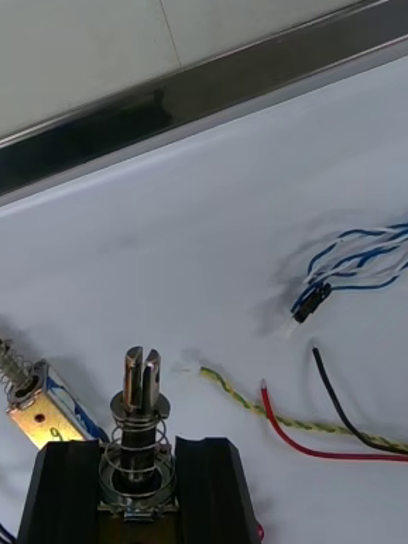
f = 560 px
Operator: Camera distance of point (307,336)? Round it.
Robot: Roughly 19cm from the viewpoint.
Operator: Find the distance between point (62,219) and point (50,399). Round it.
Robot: Looks like 5cm.
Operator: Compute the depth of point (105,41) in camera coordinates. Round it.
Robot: Maybe 14cm.
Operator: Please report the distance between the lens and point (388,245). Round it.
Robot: Maybe 19cm.
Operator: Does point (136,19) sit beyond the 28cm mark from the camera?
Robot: no
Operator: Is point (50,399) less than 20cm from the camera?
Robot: yes
